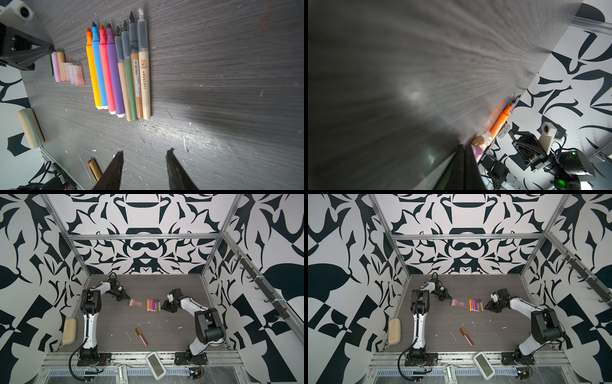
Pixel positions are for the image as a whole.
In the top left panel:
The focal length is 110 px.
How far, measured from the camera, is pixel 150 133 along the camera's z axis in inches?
6.03

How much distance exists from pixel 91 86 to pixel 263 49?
0.756ft

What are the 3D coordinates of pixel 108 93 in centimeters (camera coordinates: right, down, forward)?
(-5.8, -0.3, 16.1)

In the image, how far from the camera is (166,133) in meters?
0.138

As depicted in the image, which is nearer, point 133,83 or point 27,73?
point 133,83

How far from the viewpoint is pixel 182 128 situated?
0.411 feet

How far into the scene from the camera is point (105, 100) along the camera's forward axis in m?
0.171

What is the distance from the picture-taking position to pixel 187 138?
0.409 ft

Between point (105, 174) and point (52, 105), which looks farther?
point (52, 105)

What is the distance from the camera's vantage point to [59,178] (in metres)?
0.421

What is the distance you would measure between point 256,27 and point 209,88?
51mm

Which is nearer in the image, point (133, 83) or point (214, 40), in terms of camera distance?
point (214, 40)

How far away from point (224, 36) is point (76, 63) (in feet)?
0.803

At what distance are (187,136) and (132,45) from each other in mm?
117

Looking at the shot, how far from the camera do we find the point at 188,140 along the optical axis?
0.410ft

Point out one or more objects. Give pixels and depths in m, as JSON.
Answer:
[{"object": "green cap", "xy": [51, 66], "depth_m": 0.254}]

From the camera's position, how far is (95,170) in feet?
0.840

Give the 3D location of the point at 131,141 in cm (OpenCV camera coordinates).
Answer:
(-2.4, 7.2, 17.8)
